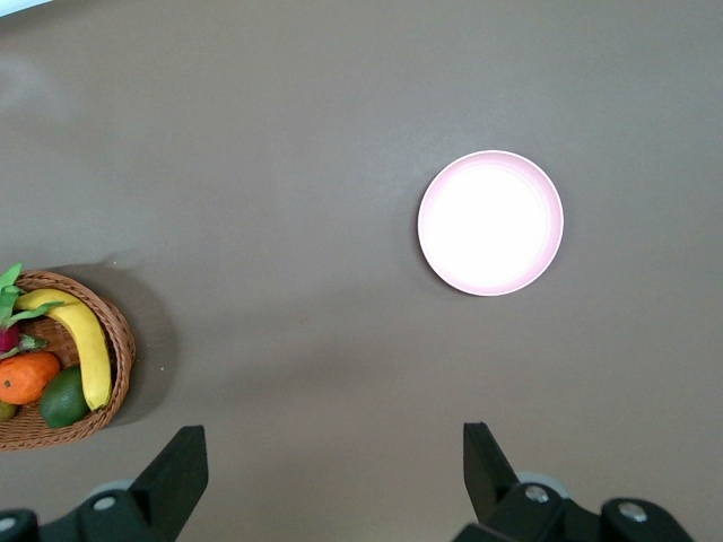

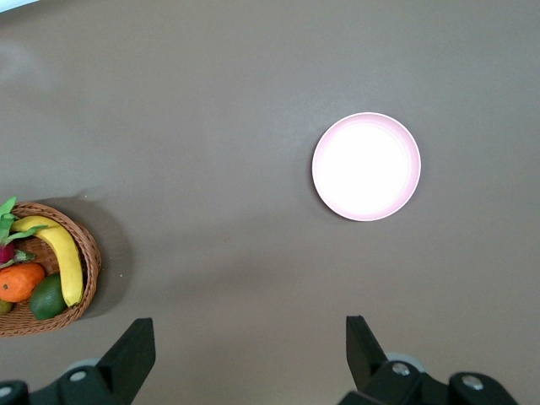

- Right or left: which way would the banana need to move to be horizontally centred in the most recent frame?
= right
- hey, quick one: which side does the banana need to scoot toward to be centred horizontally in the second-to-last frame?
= right
